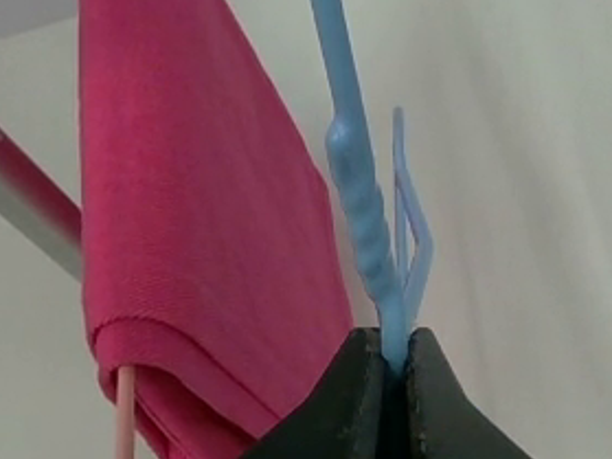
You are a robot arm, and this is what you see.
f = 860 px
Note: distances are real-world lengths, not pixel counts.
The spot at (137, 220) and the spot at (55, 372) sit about 13.3in from each other.
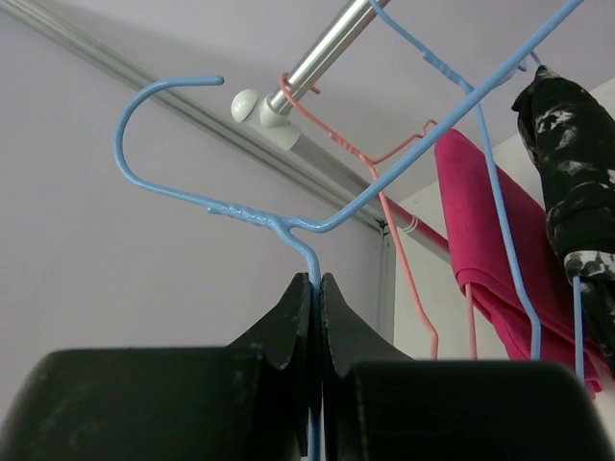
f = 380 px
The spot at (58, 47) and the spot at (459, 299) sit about 32.4in from each other.
